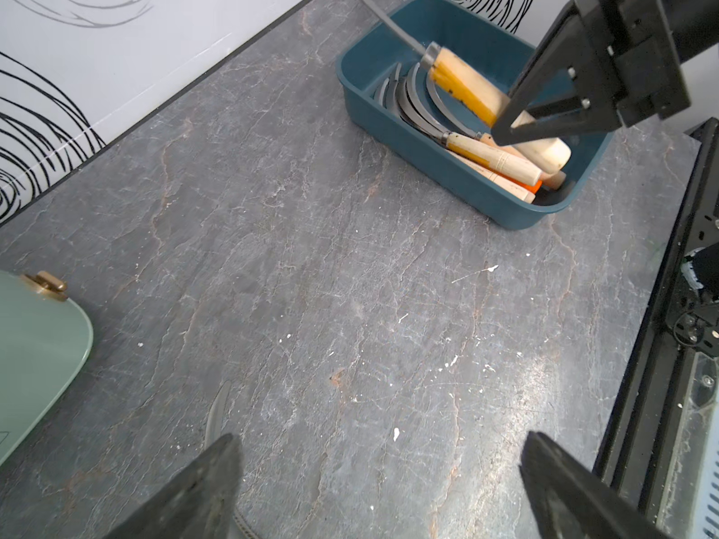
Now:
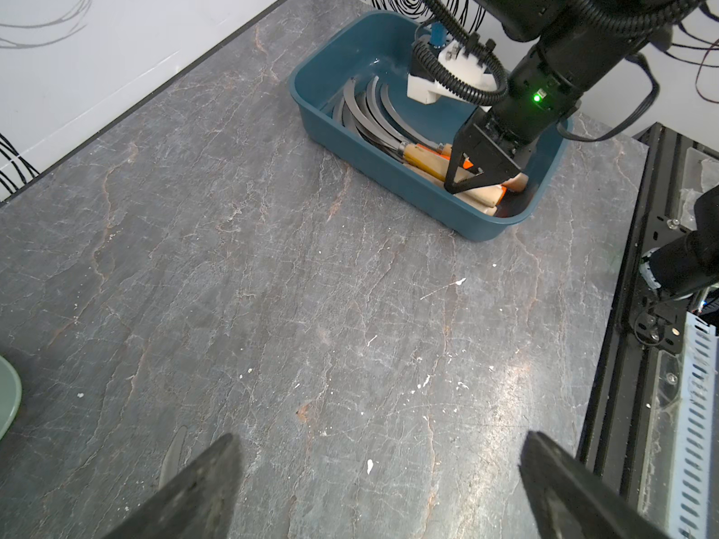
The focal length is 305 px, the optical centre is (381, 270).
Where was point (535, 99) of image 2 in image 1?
moved
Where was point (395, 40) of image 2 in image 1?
[439, 25]
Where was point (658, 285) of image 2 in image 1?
[700, 286]
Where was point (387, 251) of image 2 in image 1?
[421, 234]
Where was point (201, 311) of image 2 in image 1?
[246, 278]
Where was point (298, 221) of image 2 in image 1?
[337, 201]
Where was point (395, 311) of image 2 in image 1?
[427, 292]
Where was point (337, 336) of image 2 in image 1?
[370, 311]
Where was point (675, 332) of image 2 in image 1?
[715, 334]
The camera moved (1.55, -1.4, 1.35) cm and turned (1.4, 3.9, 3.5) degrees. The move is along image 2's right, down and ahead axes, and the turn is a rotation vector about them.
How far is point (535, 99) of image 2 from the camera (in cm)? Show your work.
Same point in image 1: it moved, so can't triangulate
Depth by eye ≈ 25.1 cm
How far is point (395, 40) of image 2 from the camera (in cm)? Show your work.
Same point in image 1: (439, 25)
Lens distortion: small, but non-square pixels can throw off triangulation
Depth by eye ≈ 49.7 cm
